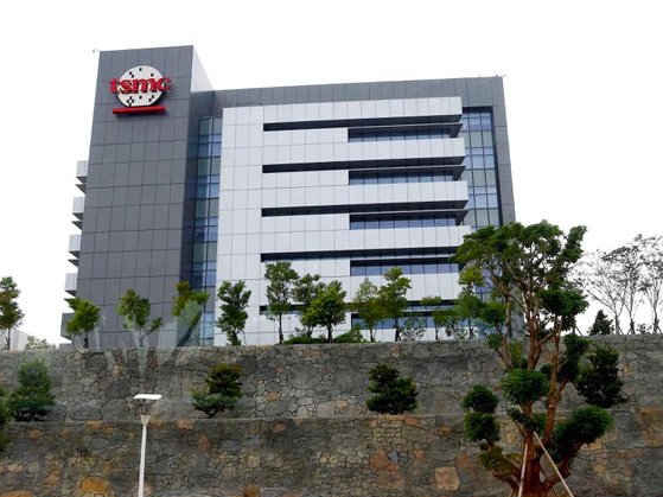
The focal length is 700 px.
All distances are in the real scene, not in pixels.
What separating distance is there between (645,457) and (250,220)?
1540 inches

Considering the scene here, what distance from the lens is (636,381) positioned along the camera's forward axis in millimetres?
20891

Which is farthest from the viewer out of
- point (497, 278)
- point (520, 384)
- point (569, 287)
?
point (569, 287)

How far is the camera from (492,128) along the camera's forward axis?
188 feet

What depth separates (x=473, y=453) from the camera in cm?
1766

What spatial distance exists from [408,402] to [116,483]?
308 inches

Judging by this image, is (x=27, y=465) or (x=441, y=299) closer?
(x=27, y=465)

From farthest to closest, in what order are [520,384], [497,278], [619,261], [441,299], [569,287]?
[441,299], [619,261], [569,287], [497,278], [520,384]

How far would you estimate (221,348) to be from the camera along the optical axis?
2309 centimetres

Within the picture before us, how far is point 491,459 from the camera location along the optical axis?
14.9m

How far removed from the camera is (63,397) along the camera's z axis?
22504 millimetres

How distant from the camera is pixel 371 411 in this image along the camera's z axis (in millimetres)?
19839

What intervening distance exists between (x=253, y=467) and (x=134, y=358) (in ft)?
22.3

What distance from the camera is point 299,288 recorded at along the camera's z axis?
124 feet

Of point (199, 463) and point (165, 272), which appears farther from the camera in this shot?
point (165, 272)

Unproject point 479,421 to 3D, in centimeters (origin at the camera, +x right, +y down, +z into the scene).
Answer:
(313, 365, 1481)

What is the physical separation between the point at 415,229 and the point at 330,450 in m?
35.0

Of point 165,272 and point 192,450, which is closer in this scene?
point 192,450

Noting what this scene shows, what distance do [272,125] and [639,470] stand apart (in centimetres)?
4334

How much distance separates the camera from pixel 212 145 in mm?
56964

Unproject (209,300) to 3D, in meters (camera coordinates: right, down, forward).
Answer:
(-8.90, 3.80, 51.97)

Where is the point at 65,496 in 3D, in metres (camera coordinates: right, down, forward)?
(-6.71, 6.27, 18.27)

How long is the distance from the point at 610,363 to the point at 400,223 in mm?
34525
